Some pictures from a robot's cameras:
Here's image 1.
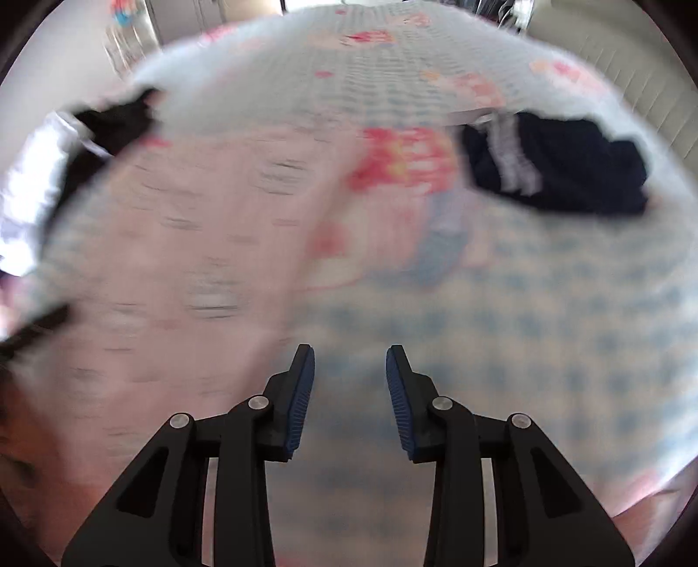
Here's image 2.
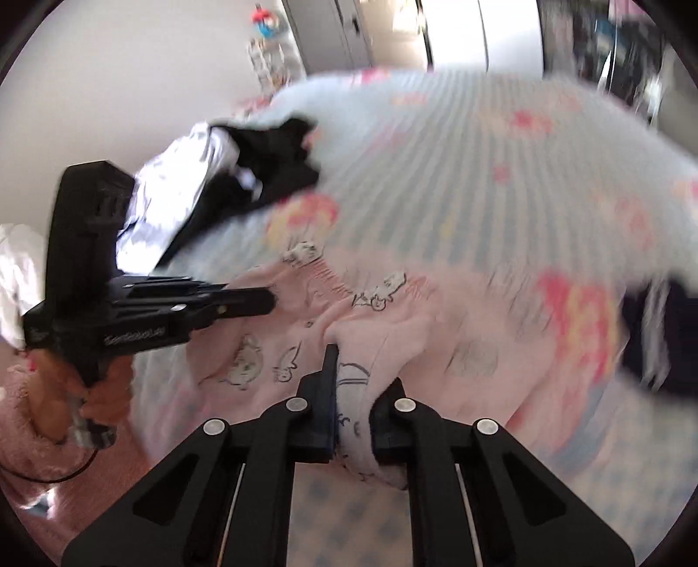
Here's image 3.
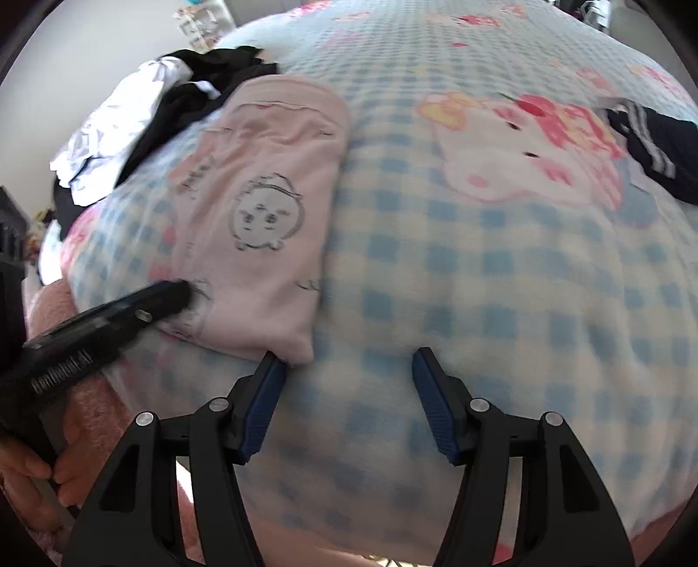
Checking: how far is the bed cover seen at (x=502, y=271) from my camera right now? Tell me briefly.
0.114 meters from the camera.
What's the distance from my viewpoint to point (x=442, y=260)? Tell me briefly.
It's roughly 0.122 meters from the lens.
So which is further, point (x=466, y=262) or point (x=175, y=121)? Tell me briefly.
That's point (x=175, y=121).
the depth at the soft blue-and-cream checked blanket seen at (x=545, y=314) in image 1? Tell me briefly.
The depth is 0.150 meters.
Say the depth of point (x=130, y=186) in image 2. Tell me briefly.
I'd estimate 0.358 meters.
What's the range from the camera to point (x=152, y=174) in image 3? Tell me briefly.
It's roughly 0.218 meters from the lens.
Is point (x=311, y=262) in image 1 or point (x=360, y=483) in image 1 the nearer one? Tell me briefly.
Looks like point (x=360, y=483) in image 1.
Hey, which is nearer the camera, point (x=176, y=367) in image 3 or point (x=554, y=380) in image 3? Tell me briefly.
It looks like point (x=554, y=380) in image 3 is nearer.
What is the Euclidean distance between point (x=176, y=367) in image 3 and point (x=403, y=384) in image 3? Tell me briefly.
0.119 meters
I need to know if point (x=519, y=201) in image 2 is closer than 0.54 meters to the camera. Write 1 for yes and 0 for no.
1
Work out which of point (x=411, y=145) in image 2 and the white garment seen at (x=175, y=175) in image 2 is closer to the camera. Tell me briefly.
The white garment seen at (x=175, y=175) in image 2 is the nearer one.
